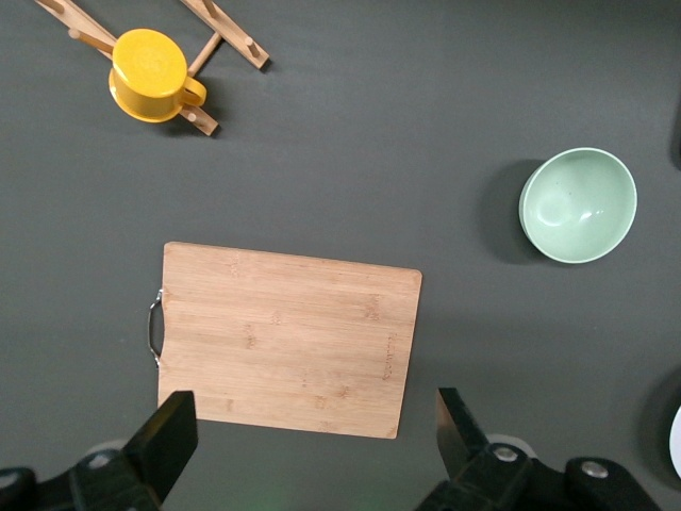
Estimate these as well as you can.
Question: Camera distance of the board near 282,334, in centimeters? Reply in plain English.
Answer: The board near 282,334 sits about 54.2 cm away.

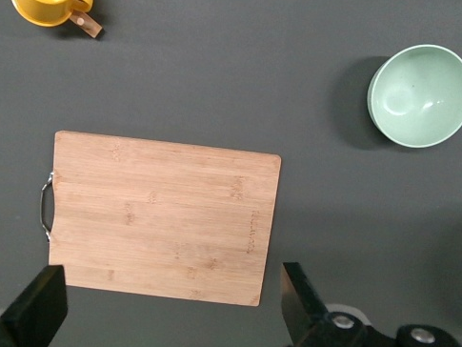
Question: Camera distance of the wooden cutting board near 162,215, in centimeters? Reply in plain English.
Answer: The wooden cutting board near 162,215 sits about 55.1 cm away.

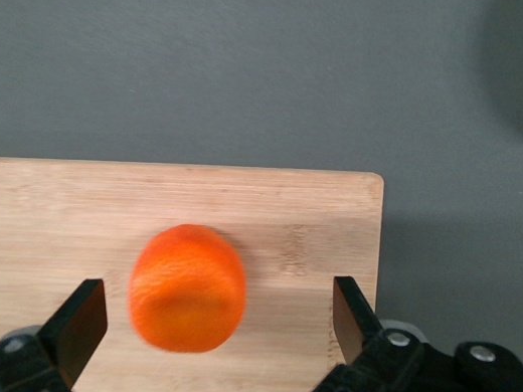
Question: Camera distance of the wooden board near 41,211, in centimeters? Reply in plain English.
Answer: The wooden board near 41,211 sits about 26.3 cm away.

